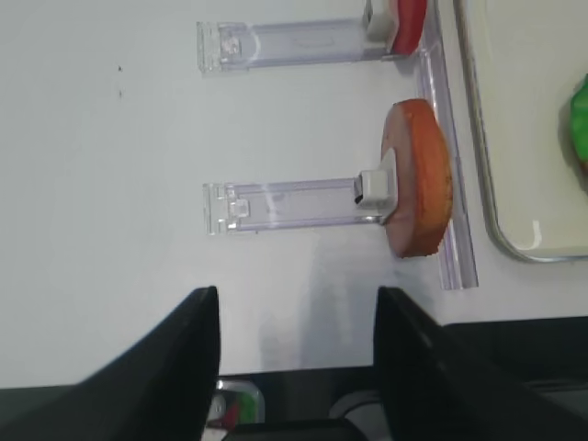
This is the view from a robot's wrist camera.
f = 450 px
Query: I'd like the distance from the camera to the point at x=446, y=310.
Result: About 312 mm
Query: The point at x=8, y=401 is how far from the camera?
Result: About 302 mm
Query: What's the depth of the point at x=493, y=176 in this frame?
Result: About 331 mm
